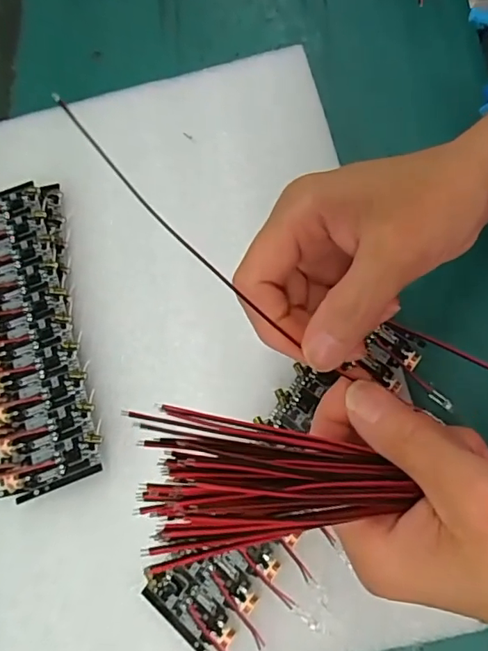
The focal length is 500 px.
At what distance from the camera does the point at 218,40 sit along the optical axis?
1.043ft

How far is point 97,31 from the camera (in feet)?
1.10

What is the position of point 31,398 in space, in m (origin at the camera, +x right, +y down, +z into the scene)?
(-0.103, 0.034, 0.261)

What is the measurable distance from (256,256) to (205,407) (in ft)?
0.35

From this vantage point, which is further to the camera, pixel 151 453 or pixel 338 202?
pixel 151 453

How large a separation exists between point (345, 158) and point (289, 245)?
138 millimetres

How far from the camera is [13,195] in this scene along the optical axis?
0.29 m

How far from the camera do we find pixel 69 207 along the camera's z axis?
0.29 metres

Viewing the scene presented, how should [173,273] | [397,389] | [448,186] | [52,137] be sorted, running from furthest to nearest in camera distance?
[52,137]
[173,273]
[397,389]
[448,186]

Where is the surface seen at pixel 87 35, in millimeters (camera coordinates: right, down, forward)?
(-108, -201, 336)

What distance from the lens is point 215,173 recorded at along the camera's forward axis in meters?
0.29

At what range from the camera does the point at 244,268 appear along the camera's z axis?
0.567 ft

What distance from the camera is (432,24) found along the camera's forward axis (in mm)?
292

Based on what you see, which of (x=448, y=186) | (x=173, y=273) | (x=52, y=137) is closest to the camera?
(x=448, y=186)

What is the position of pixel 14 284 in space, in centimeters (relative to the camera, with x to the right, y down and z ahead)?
(-12.1, -2.4, 27.8)

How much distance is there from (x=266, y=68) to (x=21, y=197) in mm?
164

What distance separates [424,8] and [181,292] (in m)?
0.24

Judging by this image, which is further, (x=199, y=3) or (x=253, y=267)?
(x=199, y=3)

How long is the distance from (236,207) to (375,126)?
100mm

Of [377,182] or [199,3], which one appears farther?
[199,3]

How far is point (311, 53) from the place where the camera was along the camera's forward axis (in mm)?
302

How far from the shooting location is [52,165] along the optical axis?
301 millimetres

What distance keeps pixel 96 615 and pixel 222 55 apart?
1.038 ft
